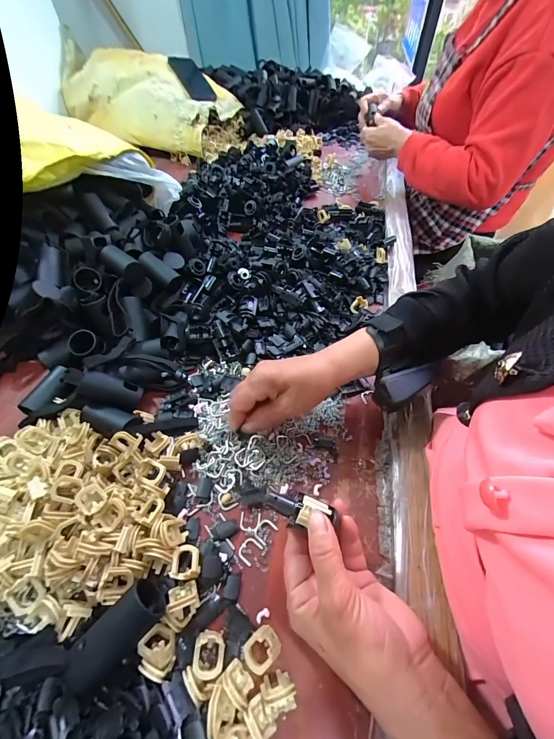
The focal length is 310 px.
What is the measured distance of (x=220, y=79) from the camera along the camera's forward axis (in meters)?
0.953

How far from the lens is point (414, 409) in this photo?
1.100 ft

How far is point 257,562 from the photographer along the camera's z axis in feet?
0.875

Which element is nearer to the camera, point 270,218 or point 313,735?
point 313,735

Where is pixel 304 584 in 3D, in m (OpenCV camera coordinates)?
(0.019, 0.149, 0.213)

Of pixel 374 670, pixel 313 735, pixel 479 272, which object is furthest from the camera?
pixel 479 272

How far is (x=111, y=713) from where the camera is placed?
196 mm

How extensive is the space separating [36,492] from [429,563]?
1.108ft

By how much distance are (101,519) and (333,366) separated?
0.801 ft

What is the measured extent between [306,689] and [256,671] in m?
0.036

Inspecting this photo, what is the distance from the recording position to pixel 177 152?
2.747ft

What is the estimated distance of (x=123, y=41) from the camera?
1316 millimetres

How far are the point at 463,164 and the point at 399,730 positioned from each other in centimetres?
73.0

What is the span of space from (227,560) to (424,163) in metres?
0.737

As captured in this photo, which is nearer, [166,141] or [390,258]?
[390,258]

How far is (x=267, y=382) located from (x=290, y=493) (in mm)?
113

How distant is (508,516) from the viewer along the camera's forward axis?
13.9cm

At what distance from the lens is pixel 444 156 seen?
1.884ft

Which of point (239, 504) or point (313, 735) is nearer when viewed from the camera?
point (313, 735)

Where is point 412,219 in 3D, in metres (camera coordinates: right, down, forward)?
(0.324, -0.358, 0.730)

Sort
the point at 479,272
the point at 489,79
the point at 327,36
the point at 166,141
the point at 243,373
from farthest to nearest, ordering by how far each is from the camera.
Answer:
the point at 327,36 → the point at 166,141 → the point at 489,79 → the point at 243,373 → the point at 479,272

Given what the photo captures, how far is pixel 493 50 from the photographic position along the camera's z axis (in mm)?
494

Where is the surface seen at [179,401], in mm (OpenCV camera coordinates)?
(-116, 38, 365)
